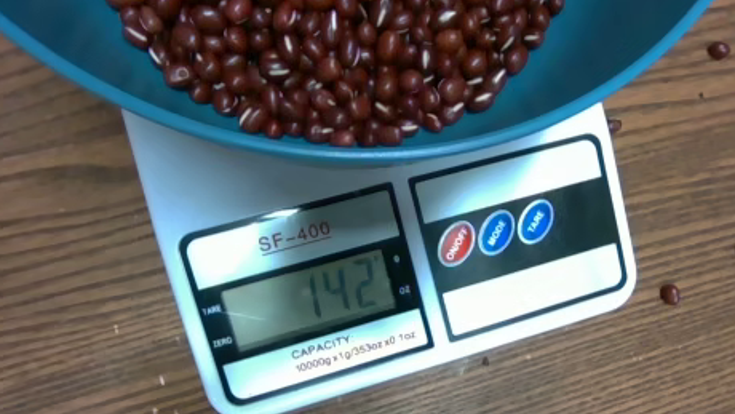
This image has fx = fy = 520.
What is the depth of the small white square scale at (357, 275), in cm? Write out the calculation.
Physical size ~ 15.1 cm
Edges: (167, 272), (611, 151)
Size in pixels = sqrt((611 - 167)**2 + (272 - 151)**2) = 460 px
Distance from the camera = focal length * physical size / size in pixels = 520 * 15.1 / 460 = 17.1 cm
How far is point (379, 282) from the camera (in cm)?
16.8
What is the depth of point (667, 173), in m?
0.205
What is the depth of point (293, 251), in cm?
16.3
